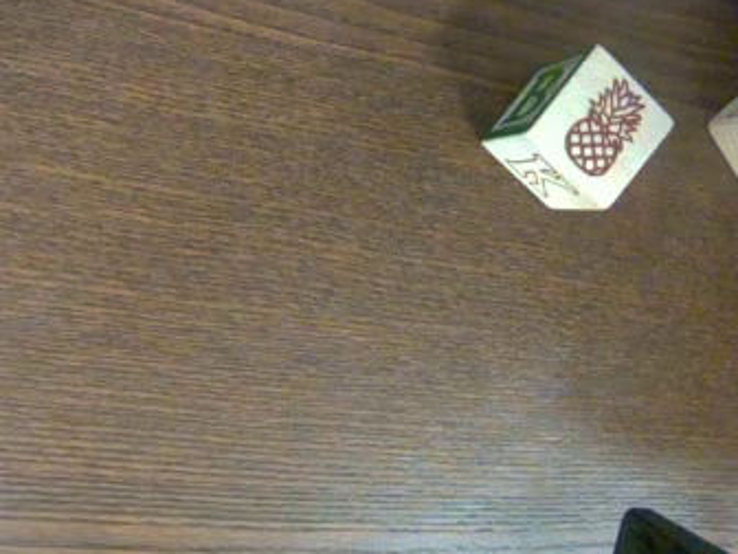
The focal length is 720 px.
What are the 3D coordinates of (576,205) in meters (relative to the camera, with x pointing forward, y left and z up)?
(0.207, -0.057, 0.020)

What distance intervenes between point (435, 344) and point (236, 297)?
0.062m

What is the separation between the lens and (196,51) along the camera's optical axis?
0.192 m

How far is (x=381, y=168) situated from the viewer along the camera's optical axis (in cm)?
20.9

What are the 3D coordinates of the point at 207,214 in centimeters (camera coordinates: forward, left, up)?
(19.6, 4.5, 1.7)

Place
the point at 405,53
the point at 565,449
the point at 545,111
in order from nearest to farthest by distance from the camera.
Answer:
the point at 545,111, the point at 405,53, the point at 565,449

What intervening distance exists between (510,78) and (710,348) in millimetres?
110

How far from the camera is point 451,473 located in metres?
0.223

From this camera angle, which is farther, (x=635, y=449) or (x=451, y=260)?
(x=635, y=449)

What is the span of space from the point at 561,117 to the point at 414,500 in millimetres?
118

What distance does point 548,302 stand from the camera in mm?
226

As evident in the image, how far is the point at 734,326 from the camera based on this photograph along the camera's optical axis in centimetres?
24.5

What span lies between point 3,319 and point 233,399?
0.221 ft

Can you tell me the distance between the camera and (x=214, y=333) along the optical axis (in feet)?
0.653

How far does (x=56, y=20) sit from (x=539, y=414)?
18.1 centimetres

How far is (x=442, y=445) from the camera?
221mm

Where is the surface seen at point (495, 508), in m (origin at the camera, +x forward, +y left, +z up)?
(0.228, -0.039, -0.073)

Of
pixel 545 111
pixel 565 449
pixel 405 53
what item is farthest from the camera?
pixel 565 449

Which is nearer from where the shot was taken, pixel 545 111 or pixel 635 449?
pixel 545 111

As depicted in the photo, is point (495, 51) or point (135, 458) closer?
point (135, 458)

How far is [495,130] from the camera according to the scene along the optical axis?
211mm

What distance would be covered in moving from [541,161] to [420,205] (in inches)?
1.42

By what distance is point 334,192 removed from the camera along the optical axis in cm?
20.5
